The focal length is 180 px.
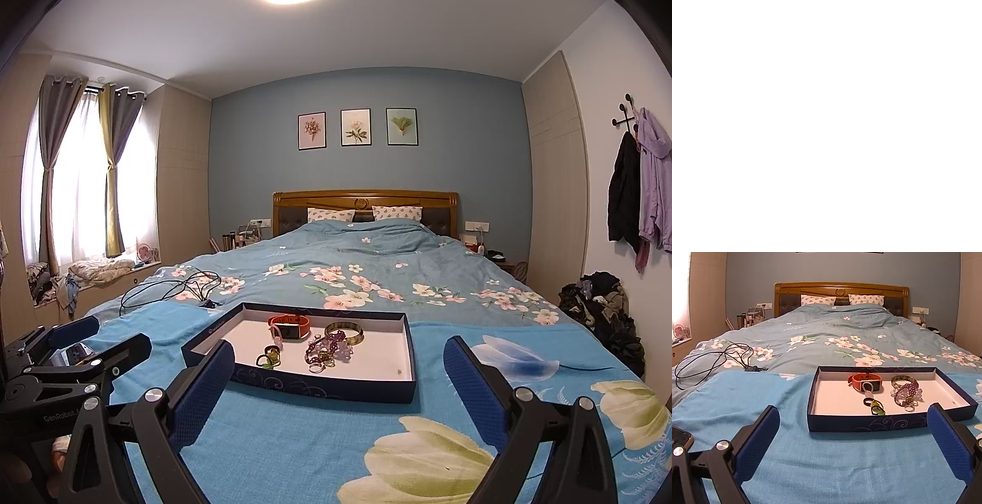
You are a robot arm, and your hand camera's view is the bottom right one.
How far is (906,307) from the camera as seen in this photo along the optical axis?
2118mm

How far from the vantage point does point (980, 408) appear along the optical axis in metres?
0.279

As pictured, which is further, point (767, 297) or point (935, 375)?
point (767, 297)

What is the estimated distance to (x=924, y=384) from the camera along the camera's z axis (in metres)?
0.396

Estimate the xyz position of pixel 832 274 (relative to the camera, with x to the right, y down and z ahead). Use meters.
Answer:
(0.040, -1.353, 2.152)

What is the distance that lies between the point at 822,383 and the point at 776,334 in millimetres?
851

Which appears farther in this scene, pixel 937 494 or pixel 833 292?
pixel 833 292

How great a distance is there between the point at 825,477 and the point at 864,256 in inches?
98.95

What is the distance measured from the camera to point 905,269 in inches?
78.26

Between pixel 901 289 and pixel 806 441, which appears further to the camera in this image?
pixel 901 289

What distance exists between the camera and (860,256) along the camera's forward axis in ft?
6.568

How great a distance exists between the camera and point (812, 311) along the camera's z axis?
1986mm

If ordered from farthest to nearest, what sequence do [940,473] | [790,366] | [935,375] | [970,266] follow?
[970,266] > [790,366] > [935,375] > [940,473]

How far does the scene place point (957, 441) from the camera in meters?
0.066

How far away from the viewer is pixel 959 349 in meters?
0.956

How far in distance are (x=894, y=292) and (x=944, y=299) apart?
831 millimetres

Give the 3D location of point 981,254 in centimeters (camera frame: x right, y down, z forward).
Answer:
(190.0, -149.9, 128.9)

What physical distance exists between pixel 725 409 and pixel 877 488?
282 millimetres

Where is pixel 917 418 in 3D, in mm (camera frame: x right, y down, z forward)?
(138, 66, 256)

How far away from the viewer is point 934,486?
0.532 ft

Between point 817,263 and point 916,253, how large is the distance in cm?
136.9

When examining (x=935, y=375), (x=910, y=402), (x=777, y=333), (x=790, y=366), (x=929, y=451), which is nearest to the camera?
(x=929, y=451)

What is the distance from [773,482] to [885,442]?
0.528ft
